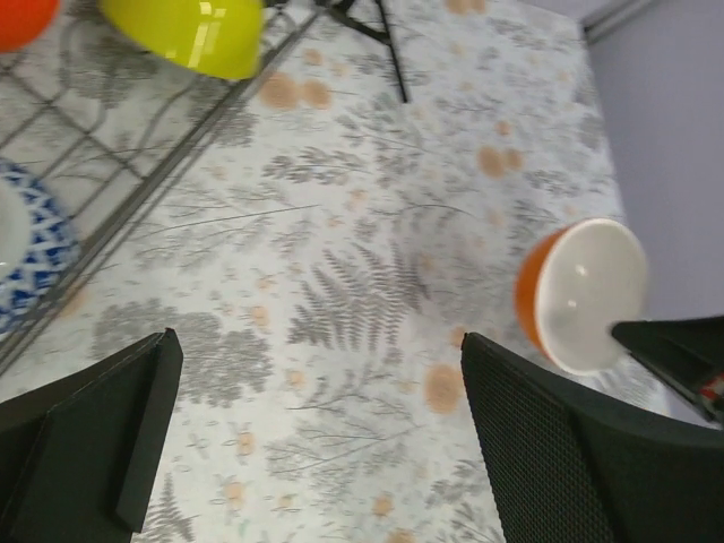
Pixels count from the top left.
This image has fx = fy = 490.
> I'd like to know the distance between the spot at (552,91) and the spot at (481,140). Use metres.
I get 0.175 metres.
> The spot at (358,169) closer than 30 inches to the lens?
Yep.
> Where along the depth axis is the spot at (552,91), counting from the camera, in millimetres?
Roughly 662 millimetres from the viewpoint.
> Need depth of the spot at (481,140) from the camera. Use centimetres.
Estimated at 56.6 centimetres.
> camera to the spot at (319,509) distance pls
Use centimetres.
Around 37.7 centimetres.
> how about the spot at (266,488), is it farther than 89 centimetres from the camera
Nope.
